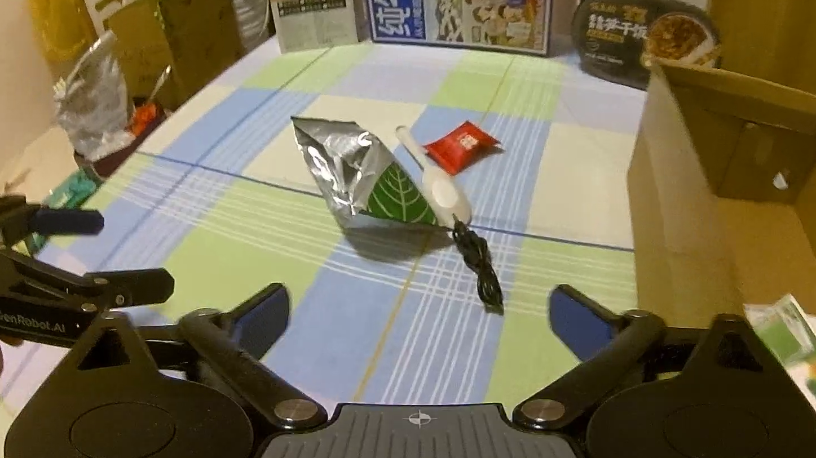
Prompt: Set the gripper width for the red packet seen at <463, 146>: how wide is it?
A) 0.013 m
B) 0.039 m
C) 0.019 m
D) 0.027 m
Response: B

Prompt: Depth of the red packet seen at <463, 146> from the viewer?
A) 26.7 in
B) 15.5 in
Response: B

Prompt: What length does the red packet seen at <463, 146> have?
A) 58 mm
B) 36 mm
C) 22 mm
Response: A

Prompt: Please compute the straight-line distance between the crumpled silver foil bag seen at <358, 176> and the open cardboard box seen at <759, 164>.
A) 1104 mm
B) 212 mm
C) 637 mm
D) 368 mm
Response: D

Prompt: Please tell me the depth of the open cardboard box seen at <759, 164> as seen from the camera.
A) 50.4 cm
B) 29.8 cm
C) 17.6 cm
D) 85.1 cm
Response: B

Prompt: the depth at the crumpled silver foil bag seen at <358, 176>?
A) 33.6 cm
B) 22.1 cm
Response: A

